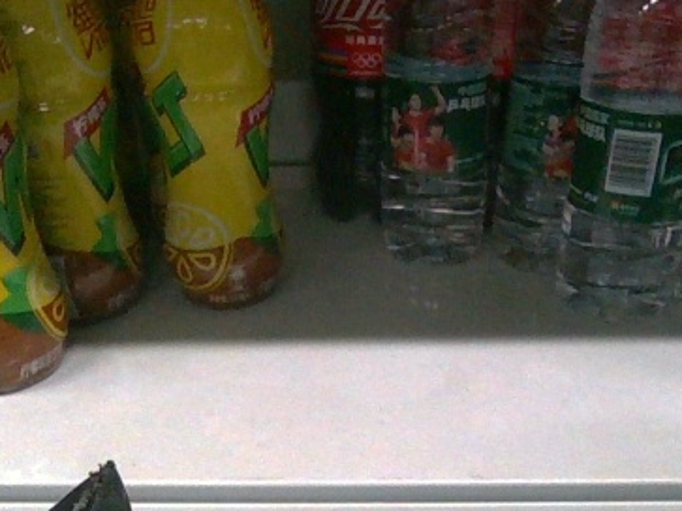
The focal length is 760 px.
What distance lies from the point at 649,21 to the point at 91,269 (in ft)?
0.971

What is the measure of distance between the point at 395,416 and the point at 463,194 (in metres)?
0.168

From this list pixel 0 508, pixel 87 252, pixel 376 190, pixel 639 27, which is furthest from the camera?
pixel 376 190

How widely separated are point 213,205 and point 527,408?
0.187 metres

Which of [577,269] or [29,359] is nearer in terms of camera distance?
[29,359]

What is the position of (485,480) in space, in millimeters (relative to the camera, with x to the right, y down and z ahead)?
(59, 91, 297)

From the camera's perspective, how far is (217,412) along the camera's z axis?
342 millimetres

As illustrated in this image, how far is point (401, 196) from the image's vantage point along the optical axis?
46.3 centimetres

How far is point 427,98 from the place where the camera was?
0.428 metres

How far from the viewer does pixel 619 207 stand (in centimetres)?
37.9

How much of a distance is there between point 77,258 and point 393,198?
18.7cm

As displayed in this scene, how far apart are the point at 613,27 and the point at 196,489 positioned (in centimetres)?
27.8

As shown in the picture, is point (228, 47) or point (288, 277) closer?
point (228, 47)

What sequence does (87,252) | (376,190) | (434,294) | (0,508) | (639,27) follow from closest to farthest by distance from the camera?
(0,508), (639,27), (87,252), (434,294), (376,190)

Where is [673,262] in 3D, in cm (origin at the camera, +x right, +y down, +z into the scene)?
(17.6, 0.4, 39.6)

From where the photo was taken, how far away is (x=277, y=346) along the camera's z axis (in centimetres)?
39.1

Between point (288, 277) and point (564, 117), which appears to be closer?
point (564, 117)

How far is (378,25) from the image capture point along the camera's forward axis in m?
0.469

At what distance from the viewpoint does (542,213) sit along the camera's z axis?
1.476 feet

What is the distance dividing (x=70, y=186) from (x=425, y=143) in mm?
193

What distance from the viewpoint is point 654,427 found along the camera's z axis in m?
0.326

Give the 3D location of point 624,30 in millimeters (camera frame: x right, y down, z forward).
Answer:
(130, -103, 354)

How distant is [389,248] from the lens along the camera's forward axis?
49.2 cm
